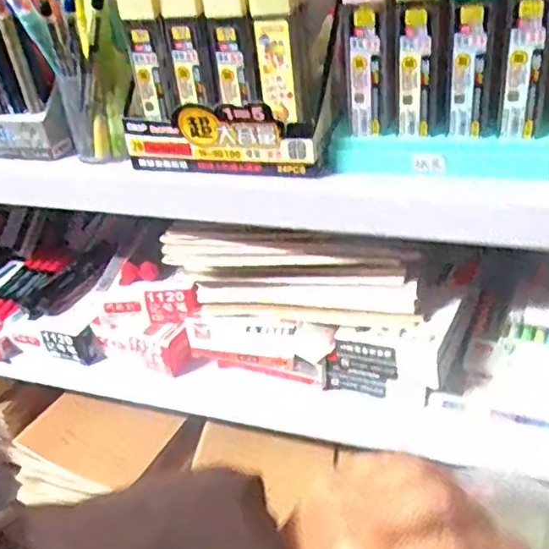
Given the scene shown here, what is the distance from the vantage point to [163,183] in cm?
44.2

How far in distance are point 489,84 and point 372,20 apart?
7.8 cm

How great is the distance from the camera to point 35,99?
1.513ft

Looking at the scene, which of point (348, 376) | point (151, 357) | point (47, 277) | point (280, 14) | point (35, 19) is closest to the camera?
point (280, 14)

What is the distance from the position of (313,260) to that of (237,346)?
4.13 inches

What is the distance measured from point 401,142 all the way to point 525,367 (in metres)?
0.22

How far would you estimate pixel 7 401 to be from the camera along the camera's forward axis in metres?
0.68

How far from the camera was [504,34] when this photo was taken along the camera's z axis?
13.12 inches

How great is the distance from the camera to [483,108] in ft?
1.17

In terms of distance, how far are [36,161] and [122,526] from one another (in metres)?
0.29

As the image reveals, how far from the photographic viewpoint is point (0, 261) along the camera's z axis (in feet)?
2.35

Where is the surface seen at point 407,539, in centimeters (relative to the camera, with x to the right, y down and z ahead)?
(6.0, 11.9, 27.5)

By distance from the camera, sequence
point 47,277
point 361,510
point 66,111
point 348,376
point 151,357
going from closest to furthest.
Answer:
1. point 361,510
2. point 66,111
3. point 348,376
4. point 151,357
5. point 47,277

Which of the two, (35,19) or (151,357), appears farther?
(151,357)

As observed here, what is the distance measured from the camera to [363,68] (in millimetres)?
364

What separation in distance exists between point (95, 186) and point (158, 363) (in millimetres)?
182

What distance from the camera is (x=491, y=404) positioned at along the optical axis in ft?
1.55

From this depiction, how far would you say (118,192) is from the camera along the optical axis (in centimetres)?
45.3

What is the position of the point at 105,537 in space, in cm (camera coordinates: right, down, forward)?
(-8.4, 13.0, 30.3)

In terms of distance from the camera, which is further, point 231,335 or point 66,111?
point 231,335

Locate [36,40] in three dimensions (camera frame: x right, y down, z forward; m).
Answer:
(-0.161, -0.159, 0.405)

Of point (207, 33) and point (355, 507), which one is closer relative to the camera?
point (355, 507)

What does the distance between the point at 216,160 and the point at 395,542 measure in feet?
0.84
